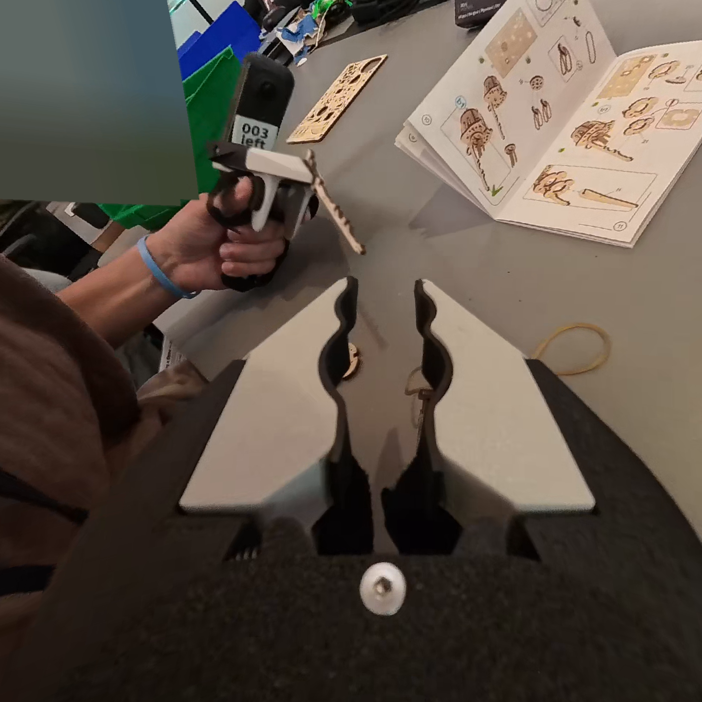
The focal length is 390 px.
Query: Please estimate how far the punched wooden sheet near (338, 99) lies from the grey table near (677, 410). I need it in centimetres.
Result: approximately 55.5 cm
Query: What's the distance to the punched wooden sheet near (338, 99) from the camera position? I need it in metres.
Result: approximately 0.522 m
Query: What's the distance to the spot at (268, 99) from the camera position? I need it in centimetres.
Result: approximately 34.4 cm
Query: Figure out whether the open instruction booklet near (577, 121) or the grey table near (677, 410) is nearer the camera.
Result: the grey table
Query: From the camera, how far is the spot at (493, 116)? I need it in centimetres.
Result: approximately 23.8 cm
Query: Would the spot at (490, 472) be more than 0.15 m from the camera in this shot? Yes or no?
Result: no
